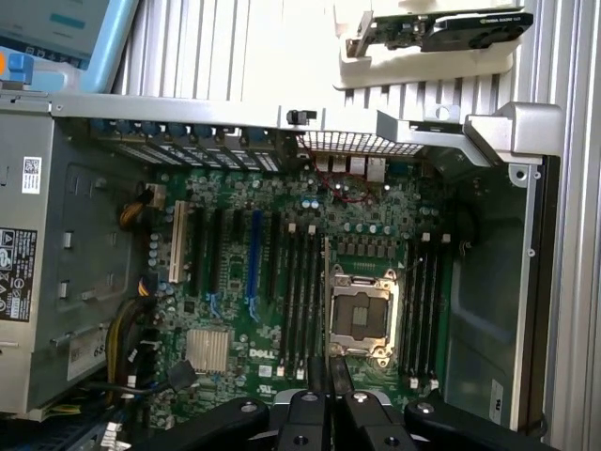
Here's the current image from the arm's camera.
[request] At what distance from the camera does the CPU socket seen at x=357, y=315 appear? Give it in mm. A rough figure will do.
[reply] 389 millimeters
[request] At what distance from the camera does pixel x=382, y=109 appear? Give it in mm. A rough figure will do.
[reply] 414 millimeters
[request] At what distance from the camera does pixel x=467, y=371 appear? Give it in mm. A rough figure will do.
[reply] 334 millimeters
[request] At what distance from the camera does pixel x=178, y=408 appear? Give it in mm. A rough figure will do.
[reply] 395 millimeters
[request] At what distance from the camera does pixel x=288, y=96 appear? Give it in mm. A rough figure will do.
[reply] 417 millimeters
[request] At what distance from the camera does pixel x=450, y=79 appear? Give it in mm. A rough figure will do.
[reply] 412 millimeters
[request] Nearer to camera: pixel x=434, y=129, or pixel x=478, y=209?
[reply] pixel x=434, y=129
